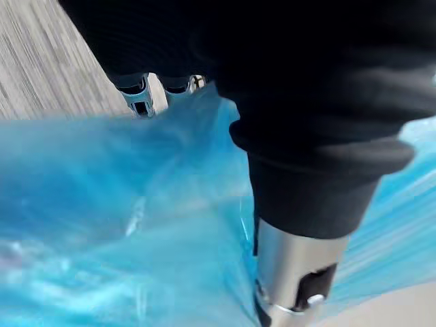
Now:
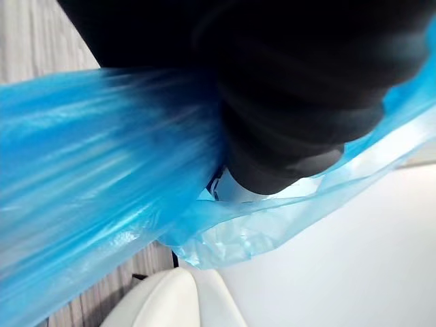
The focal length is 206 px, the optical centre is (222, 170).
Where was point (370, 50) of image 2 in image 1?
on the gripper
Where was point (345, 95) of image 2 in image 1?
on the gripper
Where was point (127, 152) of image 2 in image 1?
moved
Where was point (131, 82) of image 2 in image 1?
moved
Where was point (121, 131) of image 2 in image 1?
moved
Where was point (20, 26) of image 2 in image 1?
out of view
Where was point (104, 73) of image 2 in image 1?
moved
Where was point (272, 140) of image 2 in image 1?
on the gripper
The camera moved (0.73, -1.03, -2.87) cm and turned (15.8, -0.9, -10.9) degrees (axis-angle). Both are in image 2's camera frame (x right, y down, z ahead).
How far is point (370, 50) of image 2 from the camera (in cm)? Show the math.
Match in image 1: it moves with the camera, so can't triangulate
Depth: about 4.3 cm
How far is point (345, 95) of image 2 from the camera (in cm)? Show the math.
Match in image 1: it moves with the camera, so can't triangulate
Depth: about 5.2 cm
